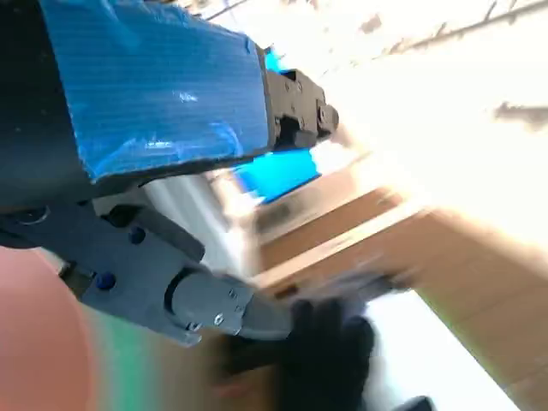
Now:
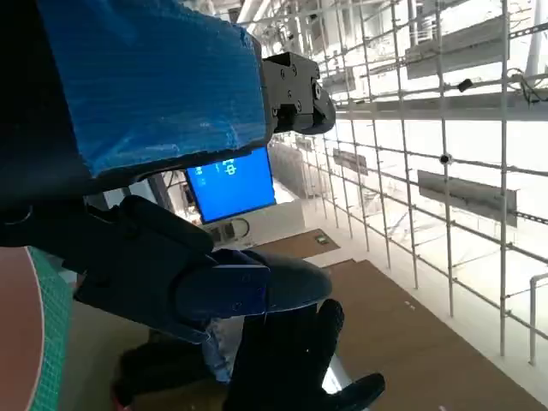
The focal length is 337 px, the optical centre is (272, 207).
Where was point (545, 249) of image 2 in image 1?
out of view
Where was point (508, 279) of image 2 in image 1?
out of view
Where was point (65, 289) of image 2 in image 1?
hidden
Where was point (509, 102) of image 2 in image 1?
out of view
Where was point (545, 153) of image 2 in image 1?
out of view
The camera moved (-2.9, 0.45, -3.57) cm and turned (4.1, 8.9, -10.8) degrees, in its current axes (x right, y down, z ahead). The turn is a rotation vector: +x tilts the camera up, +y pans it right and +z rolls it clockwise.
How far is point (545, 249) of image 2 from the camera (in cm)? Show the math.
Match in image 1: out of view, so can't triangulate
Depth ≈ 246.5 cm
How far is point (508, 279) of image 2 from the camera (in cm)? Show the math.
Match in image 1: out of view, so can't triangulate
Depth ≈ 276.0 cm
